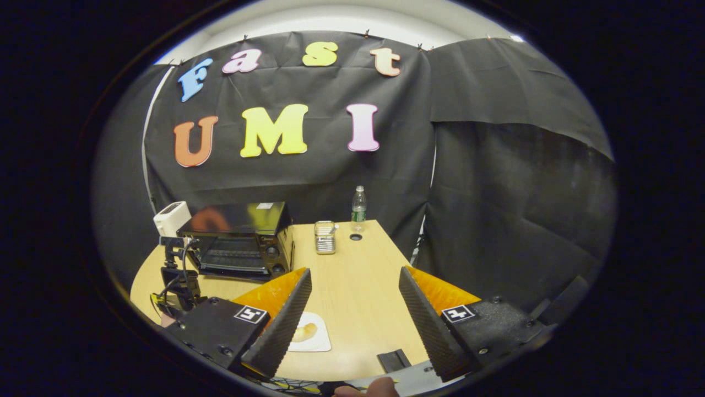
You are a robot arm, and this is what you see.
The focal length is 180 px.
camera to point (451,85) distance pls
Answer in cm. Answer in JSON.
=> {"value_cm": 73.4}
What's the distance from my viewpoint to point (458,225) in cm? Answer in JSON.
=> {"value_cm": 84.9}
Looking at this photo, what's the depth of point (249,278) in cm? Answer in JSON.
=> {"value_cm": 41.6}
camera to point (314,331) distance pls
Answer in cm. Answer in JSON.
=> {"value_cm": 29.3}
